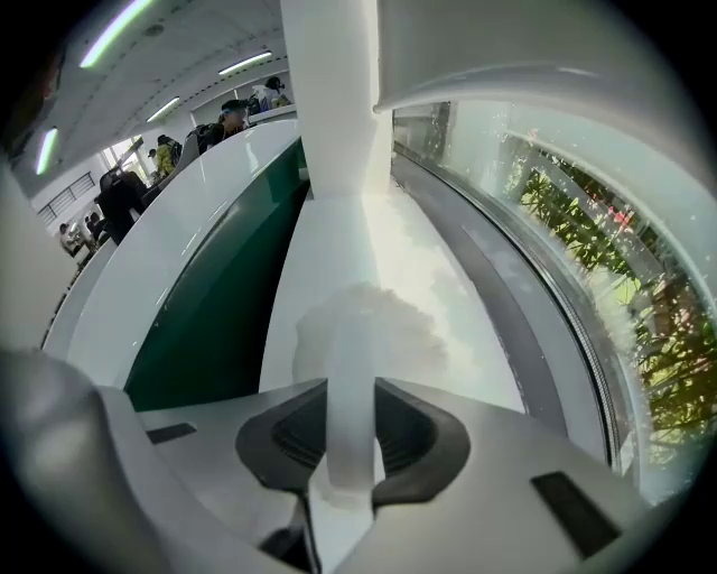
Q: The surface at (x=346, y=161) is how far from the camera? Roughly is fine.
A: around 0.35 m
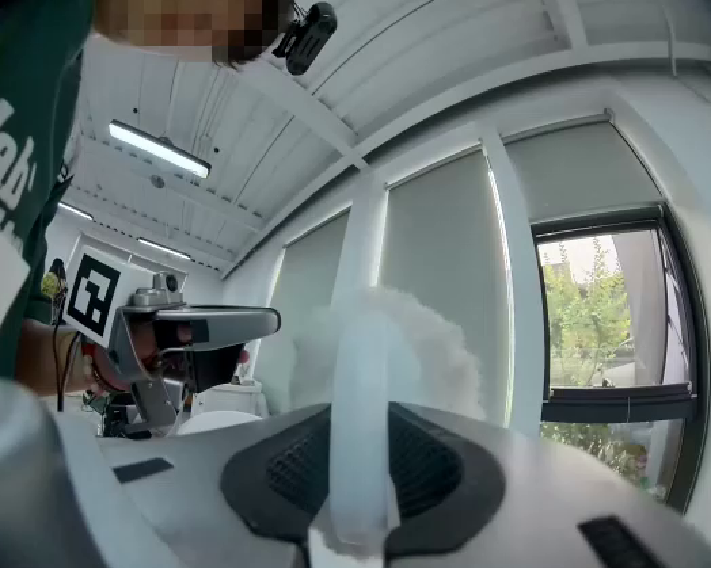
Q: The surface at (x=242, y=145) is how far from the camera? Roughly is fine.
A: around 1.67 m
